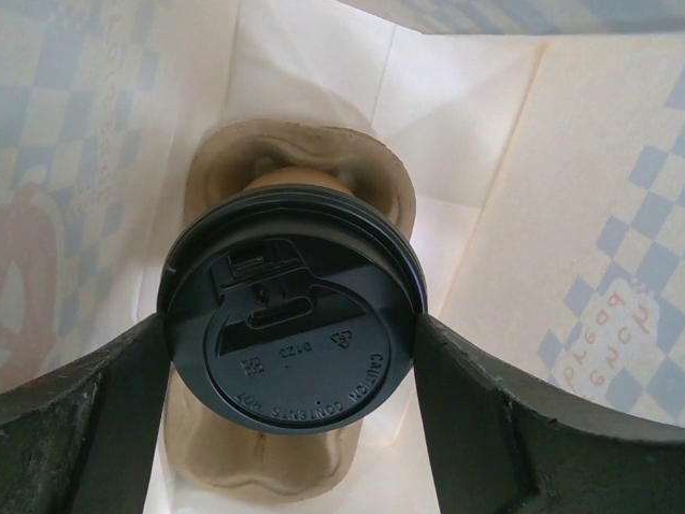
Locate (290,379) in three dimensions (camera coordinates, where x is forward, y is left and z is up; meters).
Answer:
(0.142, 0.016, -0.037)

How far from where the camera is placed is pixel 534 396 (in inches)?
3.39

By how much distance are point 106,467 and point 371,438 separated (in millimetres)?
241

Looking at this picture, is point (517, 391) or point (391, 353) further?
point (391, 353)

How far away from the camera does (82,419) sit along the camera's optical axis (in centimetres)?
7.9

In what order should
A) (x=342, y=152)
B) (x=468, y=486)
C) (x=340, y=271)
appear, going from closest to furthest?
(x=468, y=486) → (x=340, y=271) → (x=342, y=152)

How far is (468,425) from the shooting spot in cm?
10.0

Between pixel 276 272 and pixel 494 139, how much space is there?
0.184 metres

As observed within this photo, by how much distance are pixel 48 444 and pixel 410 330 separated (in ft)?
0.319

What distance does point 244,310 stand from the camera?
5.24 inches

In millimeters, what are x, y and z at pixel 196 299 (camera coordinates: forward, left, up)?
(130, 42, -12)

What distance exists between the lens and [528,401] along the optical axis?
0.272ft

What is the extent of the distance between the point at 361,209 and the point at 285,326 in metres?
0.041

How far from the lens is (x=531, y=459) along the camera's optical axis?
2.90 inches

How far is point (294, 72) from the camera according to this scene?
23.3 centimetres

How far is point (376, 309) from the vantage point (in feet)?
0.441

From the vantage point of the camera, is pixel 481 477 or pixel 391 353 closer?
pixel 481 477

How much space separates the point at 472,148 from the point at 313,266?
17.5cm

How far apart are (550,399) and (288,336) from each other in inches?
2.91

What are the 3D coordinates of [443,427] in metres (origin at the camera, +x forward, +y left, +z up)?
(0.116, -0.024, -0.042)

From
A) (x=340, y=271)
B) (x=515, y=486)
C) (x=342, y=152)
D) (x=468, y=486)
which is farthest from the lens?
(x=342, y=152)

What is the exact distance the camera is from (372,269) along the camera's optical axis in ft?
0.426

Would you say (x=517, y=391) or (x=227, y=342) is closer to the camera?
(x=517, y=391)
